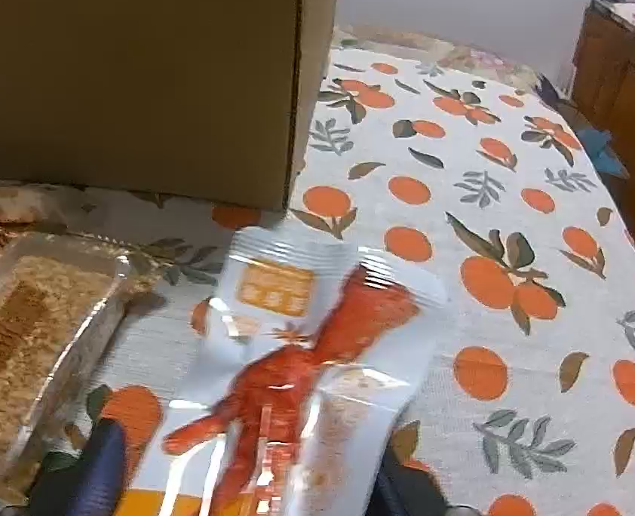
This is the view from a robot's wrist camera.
How far does the camera sit from pixel <461, 310> in cm? Leave out the unit.
16.5
How far does the camera sit from pixel <573, 496> in cm? Leave out the unit.
11.7
How far does the camera sit from pixel <216, 448> in cm? Leave out the unit.
9.1
How far does the camera sit from pixel <631, 389> in cm? Leave out the unit.
14.8
